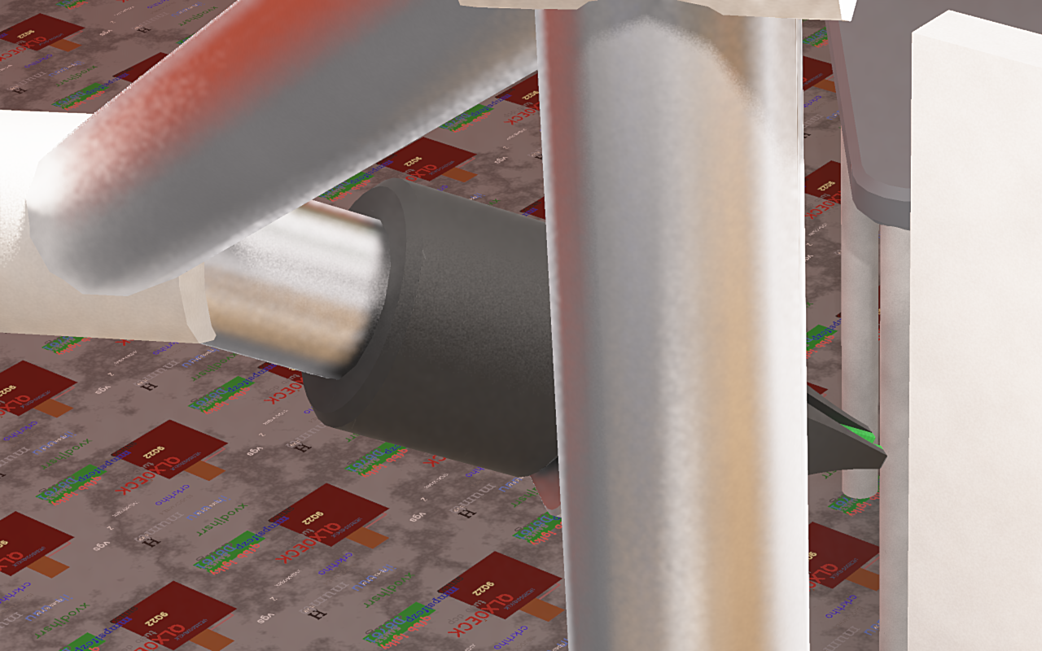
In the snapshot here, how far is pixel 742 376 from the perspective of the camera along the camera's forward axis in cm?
57.3

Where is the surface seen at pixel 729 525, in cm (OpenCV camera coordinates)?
(3.4, 3.3, 58.5)

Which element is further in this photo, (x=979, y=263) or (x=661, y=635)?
(x=979, y=263)

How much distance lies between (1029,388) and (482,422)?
0.927 feet

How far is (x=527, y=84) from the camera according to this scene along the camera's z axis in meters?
3.46

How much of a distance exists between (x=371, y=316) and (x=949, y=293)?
0.973 feet

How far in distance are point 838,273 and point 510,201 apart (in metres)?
0.33

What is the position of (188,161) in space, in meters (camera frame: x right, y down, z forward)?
(-0.068, -0.033, 0.724)

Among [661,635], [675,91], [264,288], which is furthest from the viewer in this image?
[264,288]

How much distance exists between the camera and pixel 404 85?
62.7 cm

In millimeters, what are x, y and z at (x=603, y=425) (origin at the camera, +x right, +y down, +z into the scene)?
(13, 16, 580)

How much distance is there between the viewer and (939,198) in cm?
109.9

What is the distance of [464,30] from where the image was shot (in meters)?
0.59

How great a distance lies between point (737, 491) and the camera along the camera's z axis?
583mm

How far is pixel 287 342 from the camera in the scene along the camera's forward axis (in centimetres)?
86.7

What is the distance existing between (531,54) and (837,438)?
0.35 meters

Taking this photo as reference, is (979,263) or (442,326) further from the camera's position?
(979,263)

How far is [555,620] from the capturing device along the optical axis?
103.95 inches

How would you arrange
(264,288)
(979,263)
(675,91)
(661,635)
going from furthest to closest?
(979,263) → (264,288) → (661,635) → (675,91)

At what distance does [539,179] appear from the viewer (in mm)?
3282

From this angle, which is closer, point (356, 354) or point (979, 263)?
point (356, 354)

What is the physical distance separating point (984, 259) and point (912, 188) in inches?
1.25

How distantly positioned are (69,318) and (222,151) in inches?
5.92
